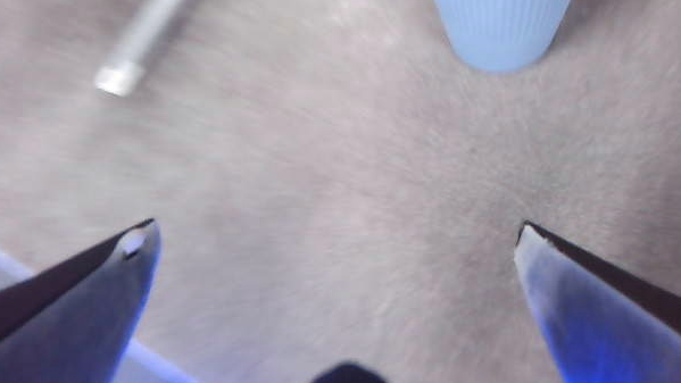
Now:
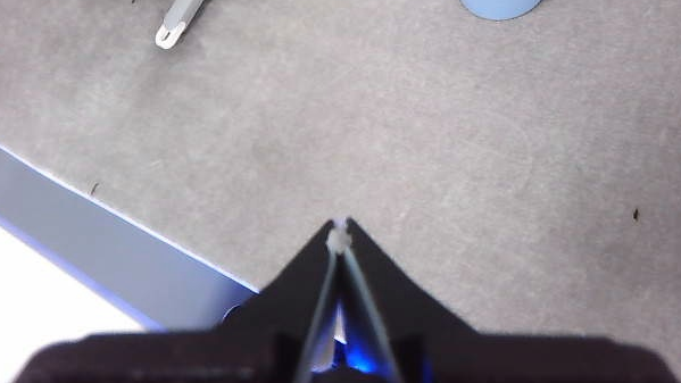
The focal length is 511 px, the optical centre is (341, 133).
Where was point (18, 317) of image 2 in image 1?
out of view
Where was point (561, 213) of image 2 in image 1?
hidden
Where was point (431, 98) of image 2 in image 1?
[419, 162]
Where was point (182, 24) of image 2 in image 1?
[132, 66]
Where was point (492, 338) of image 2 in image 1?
on the gripper
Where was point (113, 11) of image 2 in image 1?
[56, 48]
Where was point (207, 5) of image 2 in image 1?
[162, 44]
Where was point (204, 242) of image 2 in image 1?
[144, 333]
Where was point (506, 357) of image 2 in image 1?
on the gripper
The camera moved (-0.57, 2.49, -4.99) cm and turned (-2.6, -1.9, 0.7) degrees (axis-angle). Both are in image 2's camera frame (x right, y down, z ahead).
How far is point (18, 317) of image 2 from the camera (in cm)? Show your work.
Same point in image 1: out of view, so can't triangulate
Depth by eye ≈ 36.3 cm
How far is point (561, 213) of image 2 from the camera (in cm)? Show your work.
Same point in image 1: hidden, so can't triangulate
Depth by eye ≈ 28.2 cm
